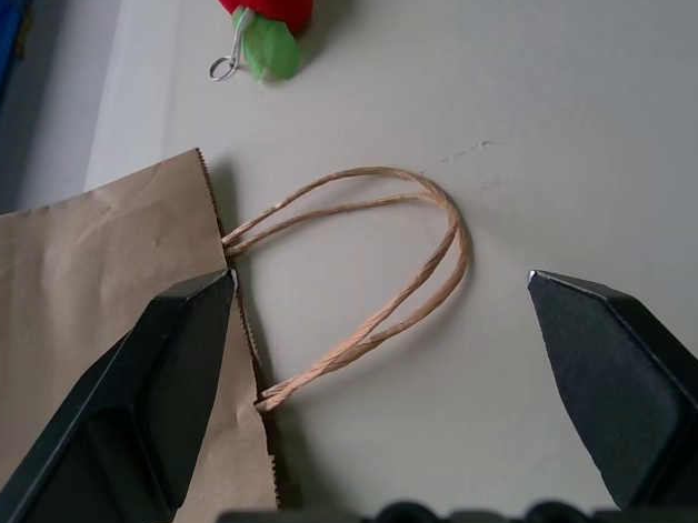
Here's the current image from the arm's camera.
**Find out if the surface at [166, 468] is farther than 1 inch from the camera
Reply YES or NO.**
YES

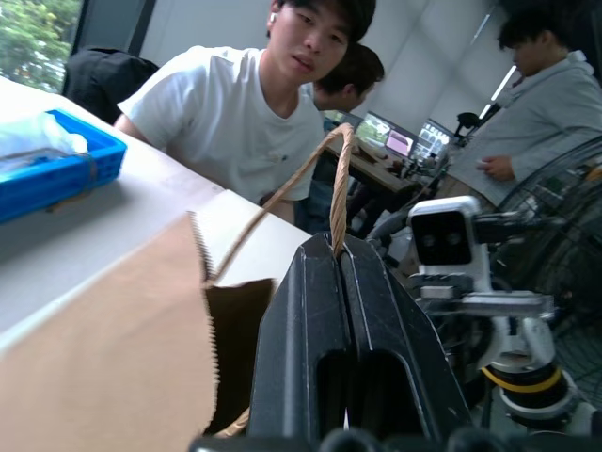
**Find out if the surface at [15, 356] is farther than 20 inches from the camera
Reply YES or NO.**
NO

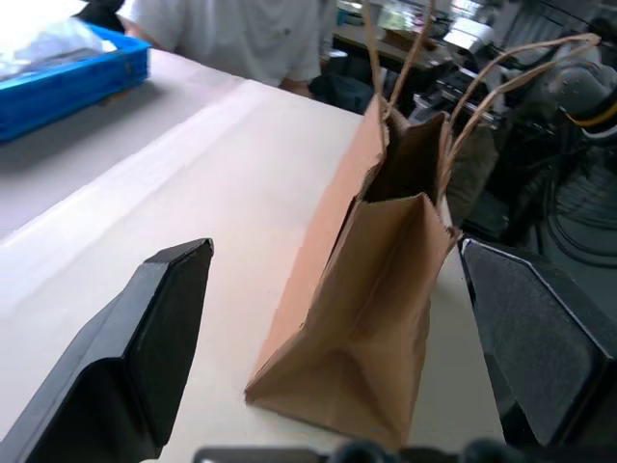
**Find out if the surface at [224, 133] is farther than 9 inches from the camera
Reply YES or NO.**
YES

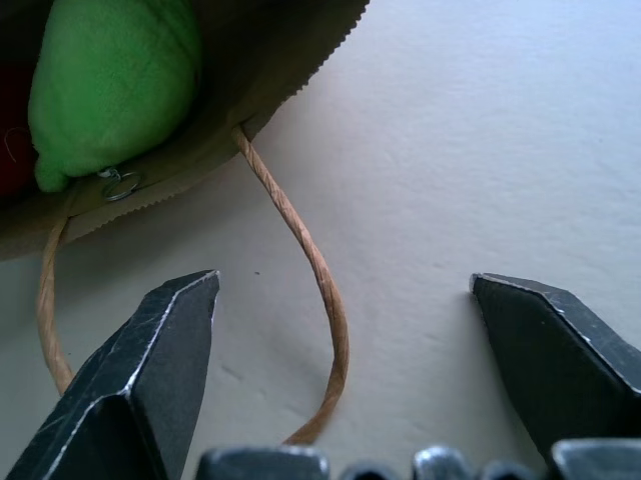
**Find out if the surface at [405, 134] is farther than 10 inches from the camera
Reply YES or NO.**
NO

